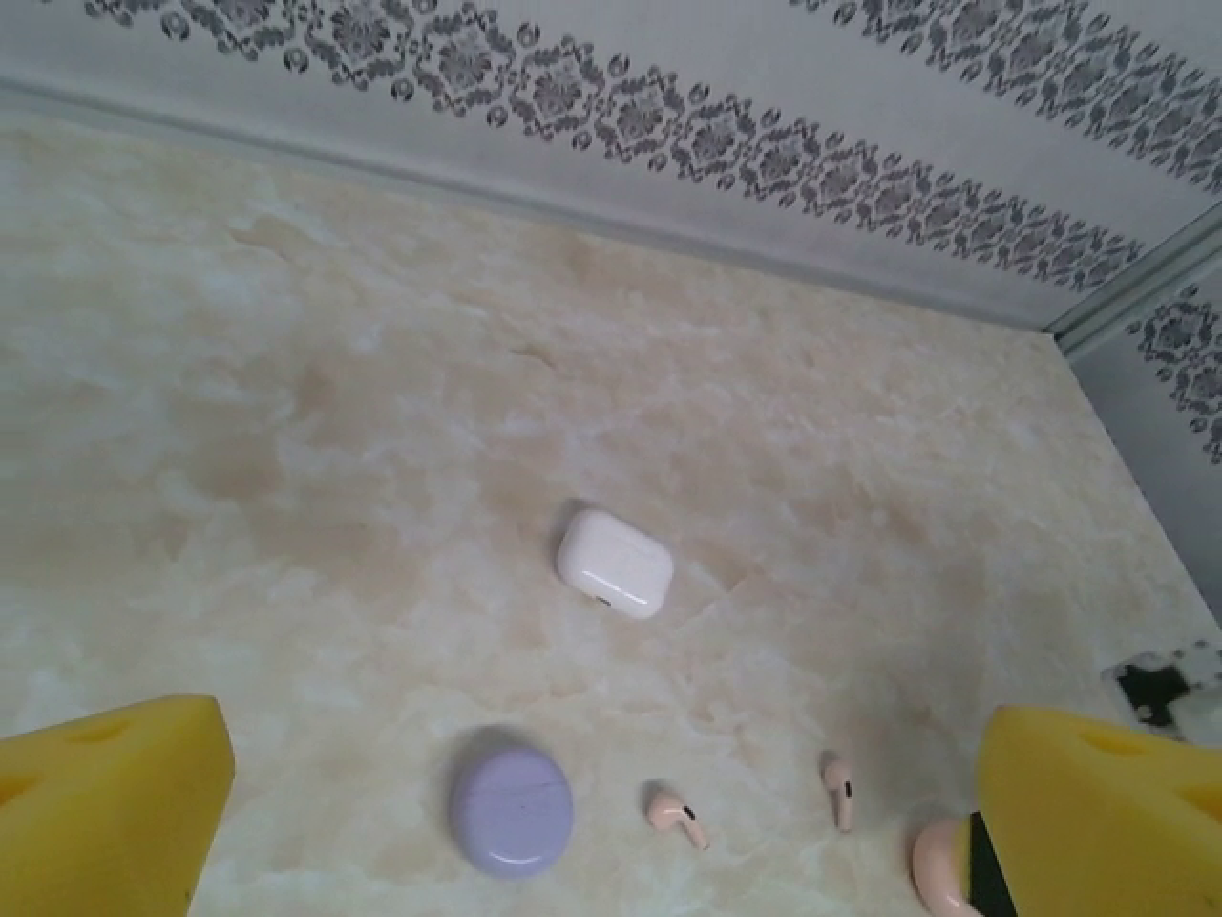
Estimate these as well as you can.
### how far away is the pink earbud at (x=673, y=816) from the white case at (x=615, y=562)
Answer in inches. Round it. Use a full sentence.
The white case at (x=615, y=562) and the pink earbud at (x=673, y=816) are 5 inches apart.

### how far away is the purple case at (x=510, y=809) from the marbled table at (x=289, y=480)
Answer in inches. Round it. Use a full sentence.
The marbled table at (x=289, y=480) and the purple case at (x=510, y=809) are 7 inches apart.

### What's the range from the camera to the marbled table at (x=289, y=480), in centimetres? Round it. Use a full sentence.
From the lens, the marbled table at (x=289, y=480) is about 34 centimetres away.

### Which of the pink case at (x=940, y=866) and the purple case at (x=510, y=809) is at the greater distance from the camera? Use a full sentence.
Ranking the pink case at (x=940, y=866) and the purple case at (x=510, y=809) by depth, the farther comes out as the pink case.

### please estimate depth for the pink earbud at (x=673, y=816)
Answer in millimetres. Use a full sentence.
The estimated depth of the pink earbud at (x=673, y=816) from the camera is 332 millimetres.

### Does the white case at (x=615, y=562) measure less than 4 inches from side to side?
Yep.

